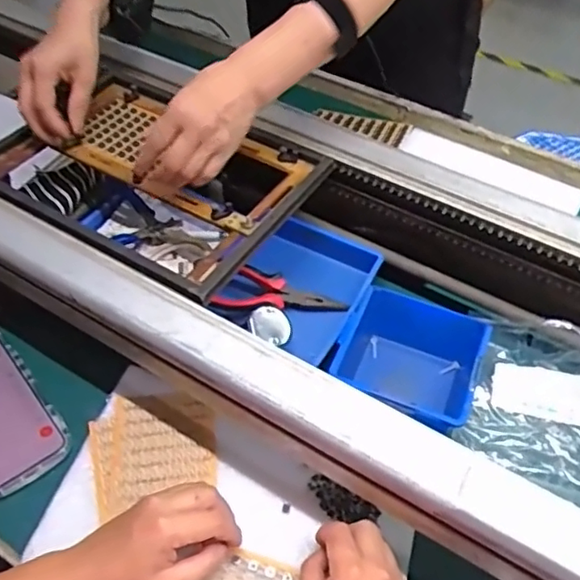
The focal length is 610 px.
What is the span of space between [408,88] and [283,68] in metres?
0.404

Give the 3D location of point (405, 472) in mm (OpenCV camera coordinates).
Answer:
(76, 121, 404)

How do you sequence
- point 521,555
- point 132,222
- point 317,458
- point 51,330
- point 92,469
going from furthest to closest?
1. point 132,222
2. point 51,330
3. point 92,469
4. point 317,458
5. point 521,555

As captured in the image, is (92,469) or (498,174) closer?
(92,469)

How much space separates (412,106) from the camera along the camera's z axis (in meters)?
0.793

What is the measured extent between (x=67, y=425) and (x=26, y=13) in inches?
23.29

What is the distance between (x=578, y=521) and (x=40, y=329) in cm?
50.7

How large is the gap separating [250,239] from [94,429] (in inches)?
8.55

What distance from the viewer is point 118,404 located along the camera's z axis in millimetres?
560

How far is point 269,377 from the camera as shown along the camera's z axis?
1.488 feet

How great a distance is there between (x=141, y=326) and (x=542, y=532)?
31.6 cm

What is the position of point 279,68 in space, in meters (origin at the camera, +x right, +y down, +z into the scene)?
(-0.009, -0.203, 0.564)

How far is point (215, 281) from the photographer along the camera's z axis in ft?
1.717

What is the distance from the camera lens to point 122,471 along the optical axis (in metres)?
0.516

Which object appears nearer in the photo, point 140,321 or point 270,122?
point 140,321

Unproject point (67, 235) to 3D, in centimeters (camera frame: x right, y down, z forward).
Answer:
(-20.3, -5.0, 56.0)

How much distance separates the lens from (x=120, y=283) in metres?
0.513

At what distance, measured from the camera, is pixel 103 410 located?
22.02 inches

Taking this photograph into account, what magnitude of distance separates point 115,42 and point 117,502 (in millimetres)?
544

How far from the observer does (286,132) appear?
25.89 inches

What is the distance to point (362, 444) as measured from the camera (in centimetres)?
41.6

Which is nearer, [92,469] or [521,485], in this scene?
[521,485]

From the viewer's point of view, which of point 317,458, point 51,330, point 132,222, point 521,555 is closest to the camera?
point 521,555
